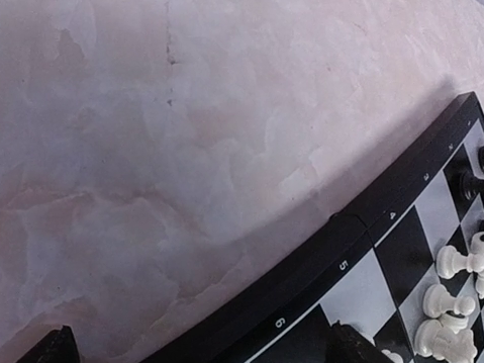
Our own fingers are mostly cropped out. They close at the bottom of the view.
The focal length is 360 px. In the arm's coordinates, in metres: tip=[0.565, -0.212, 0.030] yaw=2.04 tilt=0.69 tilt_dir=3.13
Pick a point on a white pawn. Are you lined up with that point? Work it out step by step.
White pawn: pixel (452, 262)
Where the gripper would land if lowered straight down: (194, 344)
Offset right in the image ≈ 0.123 m
Offset up in the image ≈ 0.013 m
Image right, in the arm's axes = (cos(yaw), sin(yaw)) = (cos(2.04), sin(2.04)) = (-0.452, 0.892)
Image up, in the arm's axes = (-sin(yaw), cos(yaw)) = (-0.892, -0.452)
Move = offset right × image right + offset up × image up = 0.123 × (-0.452, 0.892) + 0.013 × (-0.892, -0.452) = (-0.067, 0.104) m
Goal = tip + move = (0.565, -0.212) + (-0.067, 0.104) = (0.498, -0.108) m
Distance to move = √((-0.067)² + 0.104²) = 0.124 m
Lined up (within 0.02 m)? 0.124 ≥ 0.02, so no
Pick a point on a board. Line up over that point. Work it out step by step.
Board: pixel (364, 272)
Where the gripper would land if lowered straight down: (194, 344)
Offset right in the image ≈ 0.068 m
Offset up in the image ≈ 0.016 m
Image right, in the arm's axes = (cos(yaw), sin(yaw)) = (cos(2.04), sin(2.04)) = (-0.452, 0.892)
Image up, in the arm's axes = (-sin(yaw), cos(yaw)) = (-0.892, -0.452)
Move = offset right × image right + offset up × image up = 0.068 × (-0.452, 0.892) + 0.016 × (-0.892, -0.452) = (-0.045, 0.053) m
Goal = tip + move = (0.565, -0.212) + (-0.045, 0.053) = (0.520, -0.159) m
Distance to move = √((-0.045)² + 0.053²) = 0.070 m
Lined up already (within 0.02 m)? 0.070 ≥ 0.02, so no
